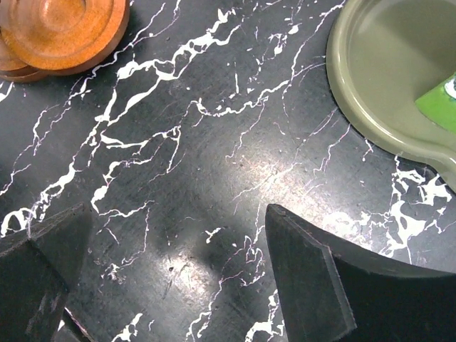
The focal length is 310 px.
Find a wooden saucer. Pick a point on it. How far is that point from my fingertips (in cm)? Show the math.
Where the fingertips would meet: at (176, 210), depth ≈ 14.9 cm
Wooden saucer: at (60, 33), depth ≈ 25.8 cm
Ahead = object depth − fingertip depth = 25.8 − 14.9 = 10.9 cm
Right of the fingertips ≈ -10.3 cm
Down from the fingertips ≈ -13.6 cm
Straight-line distance = √(ahead² + right² + down²) = √(10.9² + (-10.3)² + (-13.6)²) = 20.2 cm
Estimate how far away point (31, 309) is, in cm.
9.3
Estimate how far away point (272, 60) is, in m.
0.259
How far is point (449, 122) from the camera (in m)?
0.224
